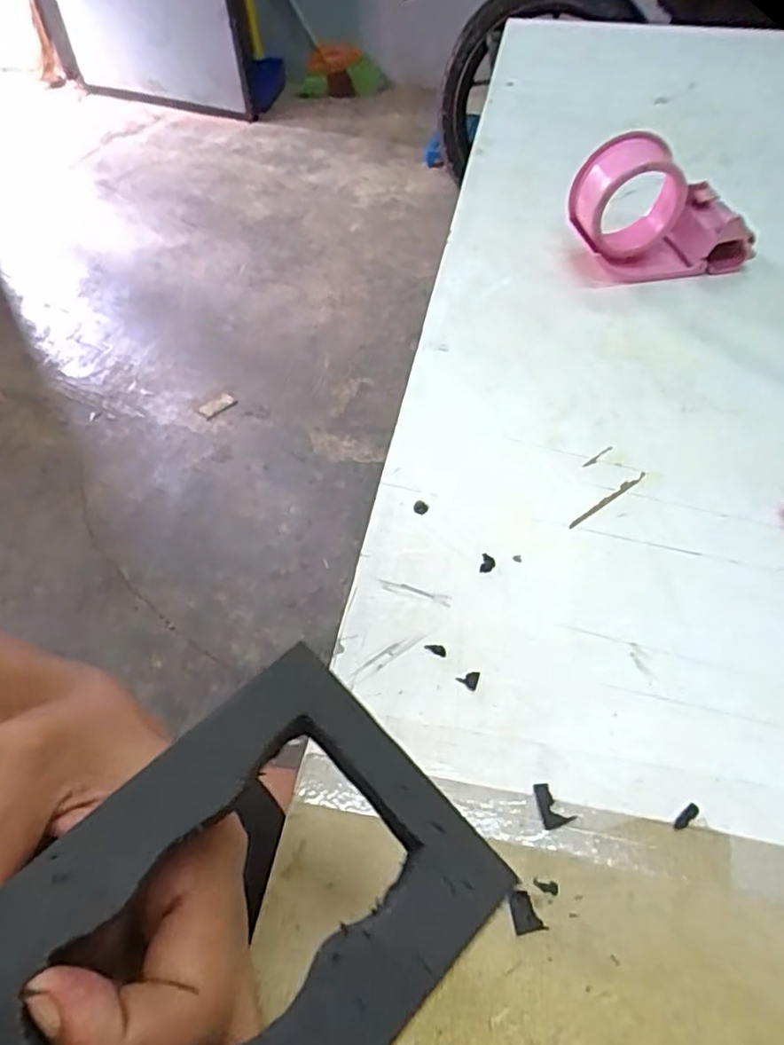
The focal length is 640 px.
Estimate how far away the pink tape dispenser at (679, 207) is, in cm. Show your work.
Edge pixels: (568, 221), (746, 222)
Actual span: about 12.5 cm
Span in pixels = sqrt((746 - 568)^2 + (222 - 221)^2) = 178 px
Depth = focal length * actual span / span in pixels = 640 * 12.5 / 178 = 44.9 cm
